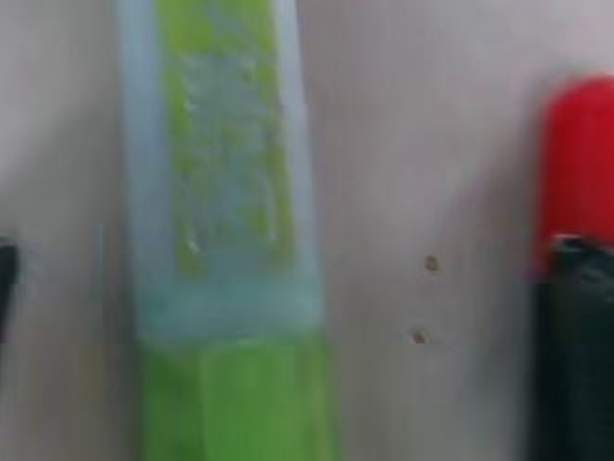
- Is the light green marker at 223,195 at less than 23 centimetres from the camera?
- Yes
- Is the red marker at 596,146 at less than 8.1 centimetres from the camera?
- No
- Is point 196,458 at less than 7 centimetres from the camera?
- No
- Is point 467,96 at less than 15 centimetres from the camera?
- Yes
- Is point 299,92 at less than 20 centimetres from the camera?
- Yes
